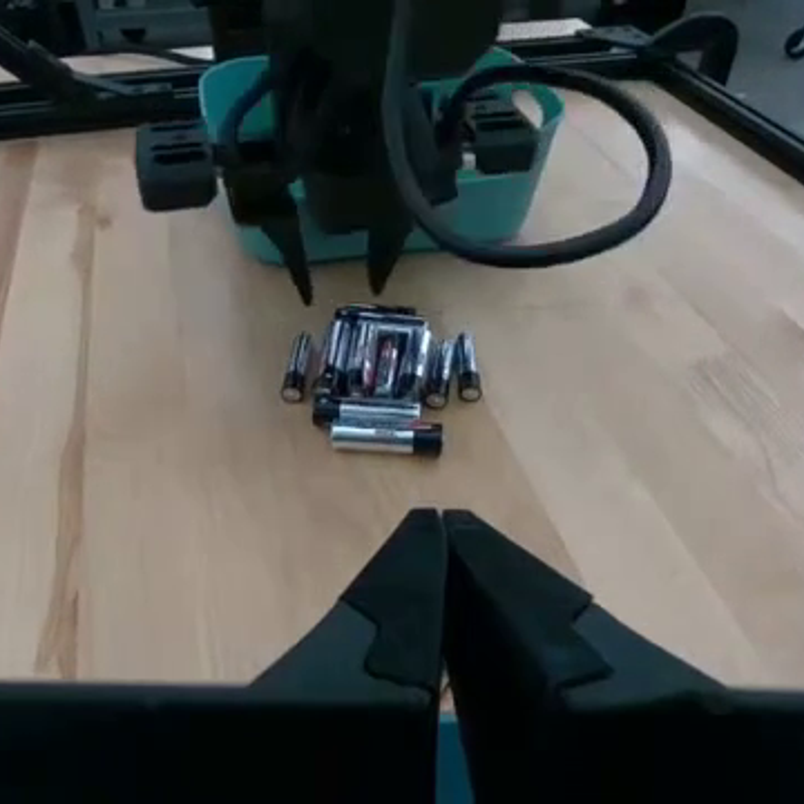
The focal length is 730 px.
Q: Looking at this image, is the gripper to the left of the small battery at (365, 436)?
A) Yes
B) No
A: B) No
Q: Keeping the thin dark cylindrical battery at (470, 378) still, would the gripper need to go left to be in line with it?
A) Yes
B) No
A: B) No
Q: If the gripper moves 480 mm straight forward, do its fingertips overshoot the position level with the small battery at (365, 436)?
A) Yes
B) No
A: A) Yes
